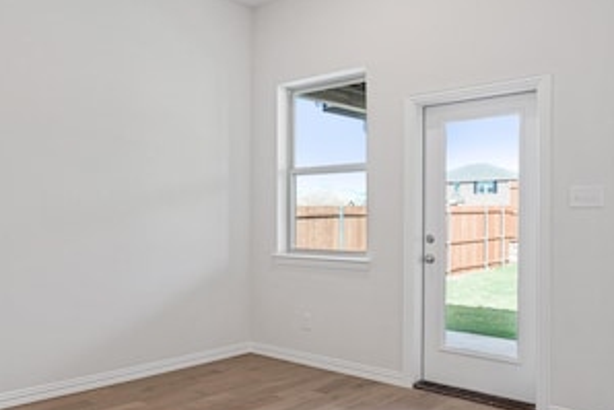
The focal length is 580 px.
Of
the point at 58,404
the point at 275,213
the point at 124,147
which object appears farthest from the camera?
the point at 275,213

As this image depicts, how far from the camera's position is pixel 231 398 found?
12.3ft

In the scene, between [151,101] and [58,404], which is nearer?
[58,404]

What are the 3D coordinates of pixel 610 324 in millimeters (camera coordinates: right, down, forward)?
(1603, 657, 3558)

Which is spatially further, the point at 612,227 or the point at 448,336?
the point at 448,336

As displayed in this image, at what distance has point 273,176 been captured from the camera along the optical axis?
5.06 metres

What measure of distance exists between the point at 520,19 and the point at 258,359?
308 centimetres

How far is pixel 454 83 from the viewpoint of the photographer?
4.11 m

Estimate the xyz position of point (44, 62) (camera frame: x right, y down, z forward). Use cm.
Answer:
(-170, -92, 355)

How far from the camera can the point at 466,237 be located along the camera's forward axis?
4211 mm

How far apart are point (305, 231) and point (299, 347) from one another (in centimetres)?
96

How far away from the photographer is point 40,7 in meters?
3.53

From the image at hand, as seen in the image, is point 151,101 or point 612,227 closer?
point 612,227

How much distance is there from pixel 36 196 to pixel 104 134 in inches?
27.2

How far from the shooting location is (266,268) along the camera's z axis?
16.6ft

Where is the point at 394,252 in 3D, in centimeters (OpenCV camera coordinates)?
(58, 34, 436)

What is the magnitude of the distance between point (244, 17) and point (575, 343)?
139 inches

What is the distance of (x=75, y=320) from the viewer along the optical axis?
12.1 feet

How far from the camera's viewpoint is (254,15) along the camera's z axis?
5219 millimetres

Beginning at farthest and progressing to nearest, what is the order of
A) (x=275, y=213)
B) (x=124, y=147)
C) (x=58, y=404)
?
(x=275, y=213) > (x=124, y=147) > (x=58, y=404)

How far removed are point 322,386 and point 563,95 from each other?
7.77 ft

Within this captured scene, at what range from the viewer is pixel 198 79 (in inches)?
186

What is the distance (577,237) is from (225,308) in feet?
8.58
